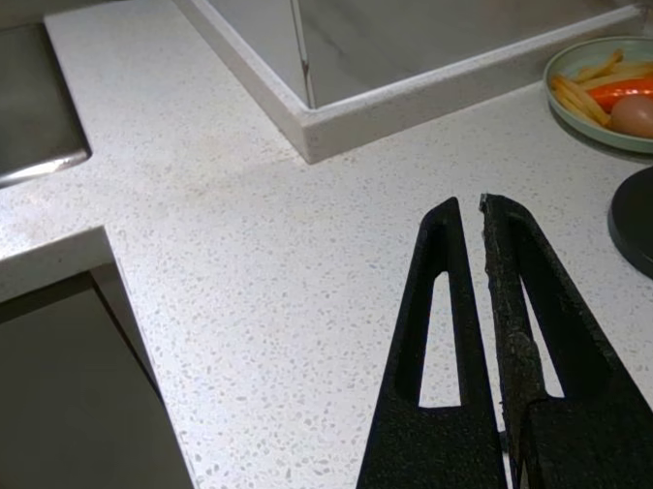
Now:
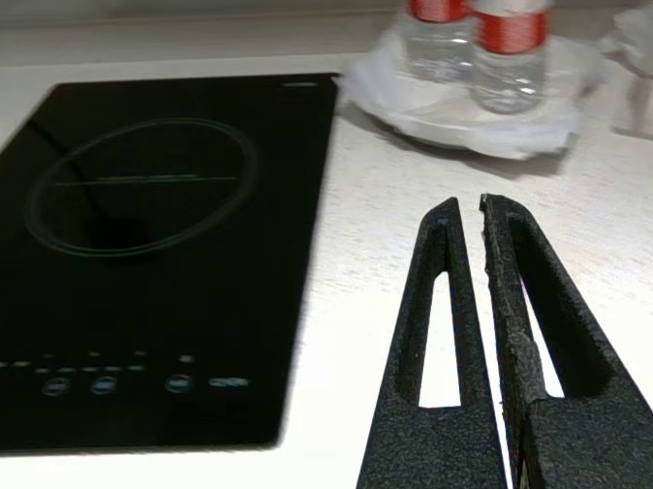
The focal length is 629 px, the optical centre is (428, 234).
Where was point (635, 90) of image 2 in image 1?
out of view
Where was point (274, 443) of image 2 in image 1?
out of view
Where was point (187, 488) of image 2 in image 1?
out of view
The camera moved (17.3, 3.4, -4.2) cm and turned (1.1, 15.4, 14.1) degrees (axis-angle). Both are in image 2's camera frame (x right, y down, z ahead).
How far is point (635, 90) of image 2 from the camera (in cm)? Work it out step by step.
Same point in image 1: out of view, so can't triangulate
Estimated depth ≈ 62.8 cm
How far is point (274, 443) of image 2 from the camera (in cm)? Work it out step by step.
Same point in image 1: out of view, so can't triangulate
Estimated depth ≈ 35.8 cm
